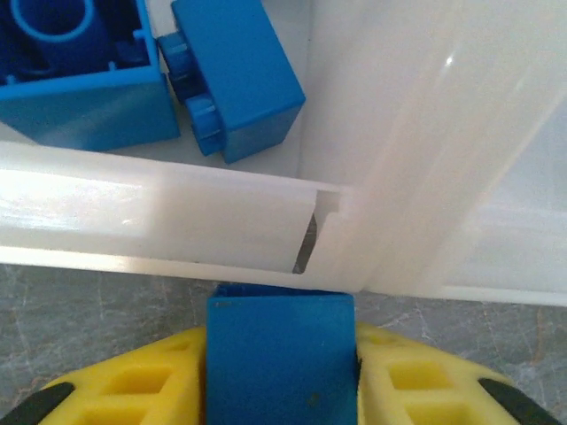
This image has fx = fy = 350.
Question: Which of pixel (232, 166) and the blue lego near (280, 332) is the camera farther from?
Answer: pixel (232, 166)

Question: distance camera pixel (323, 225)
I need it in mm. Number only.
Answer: 63

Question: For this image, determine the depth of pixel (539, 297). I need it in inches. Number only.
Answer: 3.3

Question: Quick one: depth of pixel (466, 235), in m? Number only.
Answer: 0.067

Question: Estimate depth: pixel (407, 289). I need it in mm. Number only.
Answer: 77

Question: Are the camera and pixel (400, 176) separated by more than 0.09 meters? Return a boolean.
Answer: false

